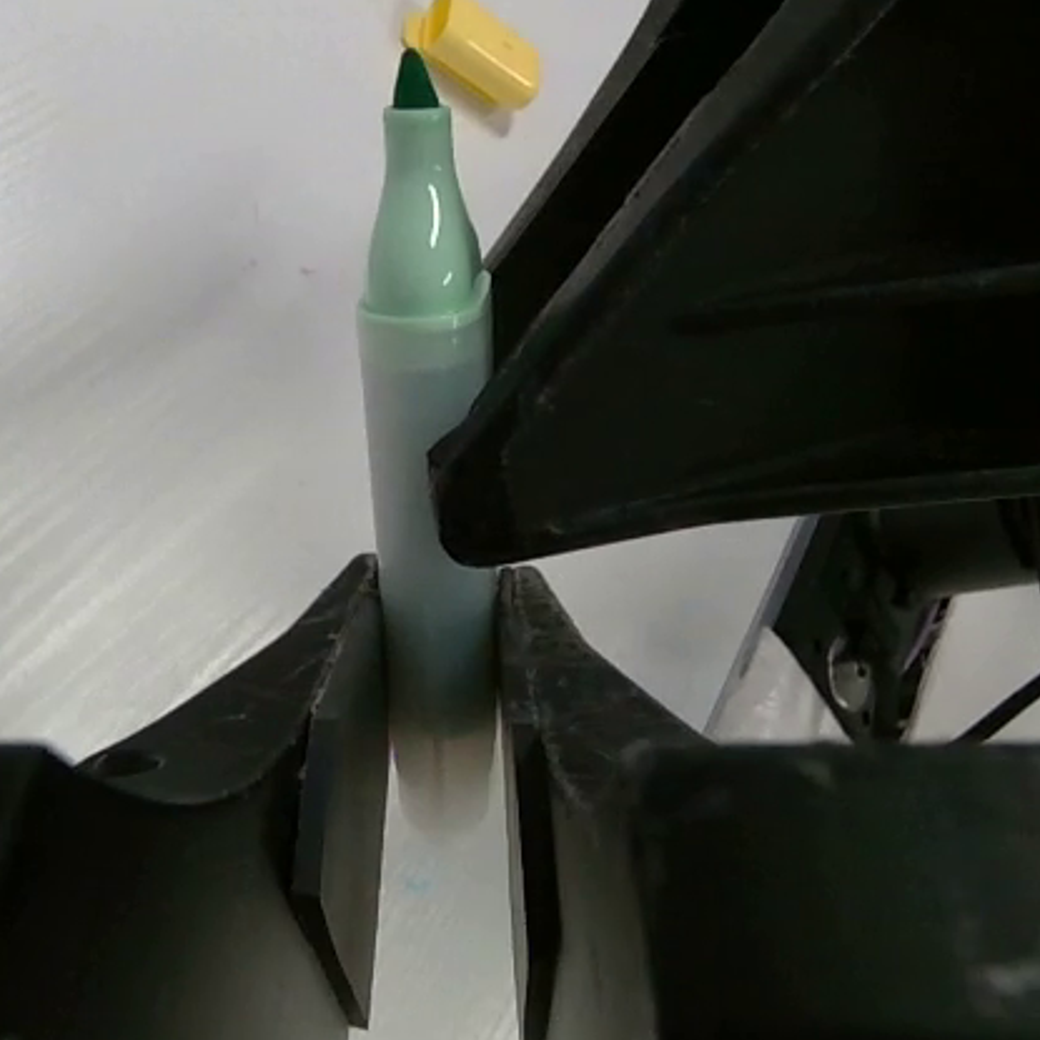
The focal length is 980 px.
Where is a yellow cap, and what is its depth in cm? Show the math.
Location: (459, 38)
Endpoints: (426, 12), (535, 92)
Size in the image = √((535 - 426)² + (92 - 12)²) = 135 px
Real size ≈ 4.1 cm
Distance = focal length · real size / size in the image = 980 · 4.1 / 135 = 29.8 cm
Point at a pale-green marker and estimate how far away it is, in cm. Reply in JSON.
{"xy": [424, 296], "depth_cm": 10.9}
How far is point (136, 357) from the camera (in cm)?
21.8
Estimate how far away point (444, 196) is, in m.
0.109
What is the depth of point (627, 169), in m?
0.128
